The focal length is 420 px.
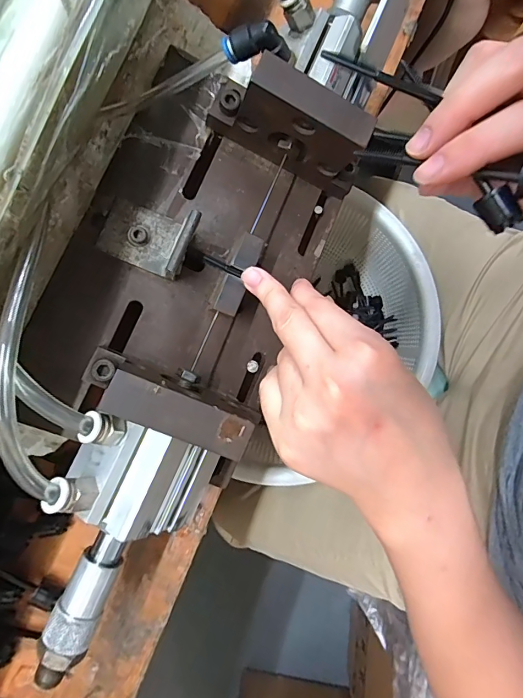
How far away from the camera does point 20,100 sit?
160 millimetres

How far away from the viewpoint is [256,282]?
234 mm

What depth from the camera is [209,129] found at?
0.845ft

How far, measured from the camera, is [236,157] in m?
0.263

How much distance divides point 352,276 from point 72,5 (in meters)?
0.473

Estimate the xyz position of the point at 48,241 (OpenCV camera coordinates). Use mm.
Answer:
(-130, -70, 258)

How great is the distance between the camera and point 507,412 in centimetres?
39.8

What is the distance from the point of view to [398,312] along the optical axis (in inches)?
21.12

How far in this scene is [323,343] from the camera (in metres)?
0.186

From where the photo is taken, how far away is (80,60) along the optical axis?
17.1cm

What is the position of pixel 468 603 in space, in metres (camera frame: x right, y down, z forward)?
(0.103, 0.121, 0.215)

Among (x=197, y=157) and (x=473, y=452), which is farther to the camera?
(x=473, y=452)

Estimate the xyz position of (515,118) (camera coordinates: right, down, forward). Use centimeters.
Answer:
(9.6, -8.7, 14.0)

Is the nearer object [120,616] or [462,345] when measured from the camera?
[120,616]

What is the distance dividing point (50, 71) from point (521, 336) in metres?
0.427

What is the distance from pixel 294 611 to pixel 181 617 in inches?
9.99

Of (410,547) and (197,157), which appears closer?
(410,547)

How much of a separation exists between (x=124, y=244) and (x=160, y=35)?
5.90 inches

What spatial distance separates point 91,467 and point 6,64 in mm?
177

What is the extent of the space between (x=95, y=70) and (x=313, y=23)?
0.408 ft

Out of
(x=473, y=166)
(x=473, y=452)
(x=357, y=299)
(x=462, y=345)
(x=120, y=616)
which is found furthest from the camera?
(x=357, y=299)

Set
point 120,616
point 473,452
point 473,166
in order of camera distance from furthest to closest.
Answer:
point 473,452, point 120,616, point 473,166

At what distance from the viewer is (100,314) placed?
260 mm
